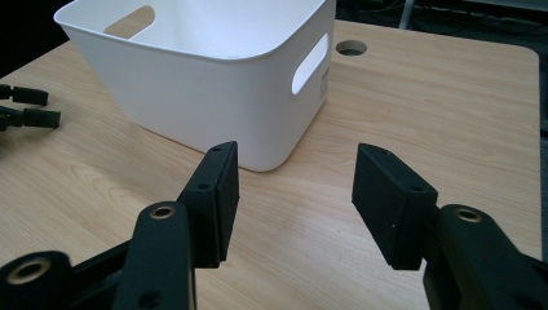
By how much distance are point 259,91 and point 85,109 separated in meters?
0.340

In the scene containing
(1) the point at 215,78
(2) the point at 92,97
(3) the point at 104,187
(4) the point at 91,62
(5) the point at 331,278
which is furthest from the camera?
(2) the point at 92,97

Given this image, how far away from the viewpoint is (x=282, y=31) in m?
0.359

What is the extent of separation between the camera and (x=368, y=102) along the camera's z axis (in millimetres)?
369

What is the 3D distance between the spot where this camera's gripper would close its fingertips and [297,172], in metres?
0.197

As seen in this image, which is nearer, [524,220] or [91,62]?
[524,220]

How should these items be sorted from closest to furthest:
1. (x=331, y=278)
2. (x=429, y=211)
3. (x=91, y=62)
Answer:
(x=429, y=211) → (x=331, y=278) → (x=91, y=62)

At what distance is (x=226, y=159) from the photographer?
9.1 cm

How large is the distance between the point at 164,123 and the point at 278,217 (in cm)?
16.6

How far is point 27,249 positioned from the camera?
0.279 meters

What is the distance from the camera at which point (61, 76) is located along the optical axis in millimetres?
489

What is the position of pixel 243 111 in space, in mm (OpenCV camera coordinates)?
(-25, -36, 234)

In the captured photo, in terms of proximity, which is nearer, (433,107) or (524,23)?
(433,107)

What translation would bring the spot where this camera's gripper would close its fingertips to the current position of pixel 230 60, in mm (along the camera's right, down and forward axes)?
(-38, -72, 81)

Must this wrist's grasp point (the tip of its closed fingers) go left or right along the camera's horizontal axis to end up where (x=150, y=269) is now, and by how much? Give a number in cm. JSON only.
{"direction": "left", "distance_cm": 3.2}

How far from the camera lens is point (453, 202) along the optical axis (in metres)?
0.269

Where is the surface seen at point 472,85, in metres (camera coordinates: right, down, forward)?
(0.265, -0.092, 0.371)

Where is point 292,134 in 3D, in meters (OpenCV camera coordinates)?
(0.020, -0.020, 0.289)

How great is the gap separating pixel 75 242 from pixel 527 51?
2.076 ft

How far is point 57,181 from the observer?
33.4 cm

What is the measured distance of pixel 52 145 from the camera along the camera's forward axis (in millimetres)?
376

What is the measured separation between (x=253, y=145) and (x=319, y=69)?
0.107 metres

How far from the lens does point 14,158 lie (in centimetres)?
36.7

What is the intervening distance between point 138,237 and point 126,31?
2.091ft

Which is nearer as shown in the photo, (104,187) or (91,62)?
(91,62)

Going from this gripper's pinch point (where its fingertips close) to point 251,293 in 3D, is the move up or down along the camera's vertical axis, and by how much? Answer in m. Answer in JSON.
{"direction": "down", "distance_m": 0.110}

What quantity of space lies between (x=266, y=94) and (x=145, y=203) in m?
0.184
